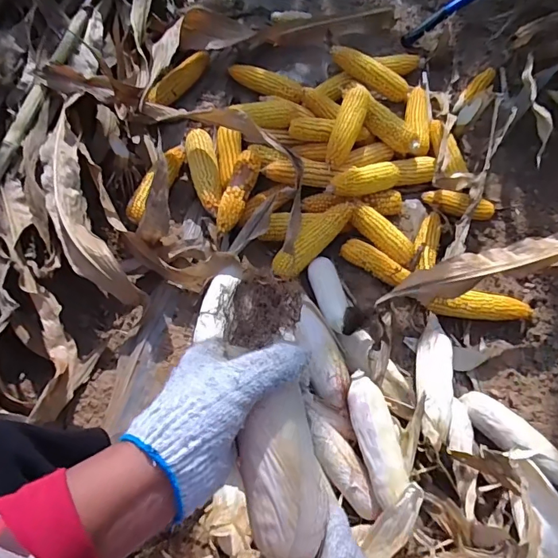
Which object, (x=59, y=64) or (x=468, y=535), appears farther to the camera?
(x=59, y=64)

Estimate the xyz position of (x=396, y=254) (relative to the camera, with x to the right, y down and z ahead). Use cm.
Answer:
(21.9, -4.7, 84.2)

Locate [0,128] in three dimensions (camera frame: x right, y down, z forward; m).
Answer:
(-0.524, -0.283, 0.852)

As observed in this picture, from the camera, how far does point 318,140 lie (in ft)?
3.052

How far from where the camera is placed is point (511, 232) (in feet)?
3.010

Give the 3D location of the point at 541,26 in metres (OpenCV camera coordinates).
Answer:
(0.513, -0.495, 0.885)

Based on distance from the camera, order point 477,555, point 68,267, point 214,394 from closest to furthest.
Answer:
1. point 214,394
2. point 477,555
3. point 68,267

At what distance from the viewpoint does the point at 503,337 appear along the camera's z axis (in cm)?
83.6

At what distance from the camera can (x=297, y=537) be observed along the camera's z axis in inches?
11.72

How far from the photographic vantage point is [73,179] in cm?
79.5

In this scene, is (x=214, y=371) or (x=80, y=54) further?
(x=80, y=54)

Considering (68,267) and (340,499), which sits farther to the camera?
(68,267)

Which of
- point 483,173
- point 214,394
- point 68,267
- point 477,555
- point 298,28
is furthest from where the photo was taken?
point 298,28

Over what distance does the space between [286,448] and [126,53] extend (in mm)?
882

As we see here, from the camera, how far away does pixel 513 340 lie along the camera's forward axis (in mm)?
834

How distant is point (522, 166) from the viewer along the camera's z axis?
1.007 m

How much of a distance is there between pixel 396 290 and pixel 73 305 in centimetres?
56.6

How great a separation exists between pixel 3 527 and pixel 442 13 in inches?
49.22

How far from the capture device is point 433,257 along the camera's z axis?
2.792 feet

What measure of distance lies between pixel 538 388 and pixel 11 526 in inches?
31.57

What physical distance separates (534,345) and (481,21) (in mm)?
839

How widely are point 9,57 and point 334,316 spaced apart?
0.798 meters

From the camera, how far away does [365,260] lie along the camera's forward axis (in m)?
0.828
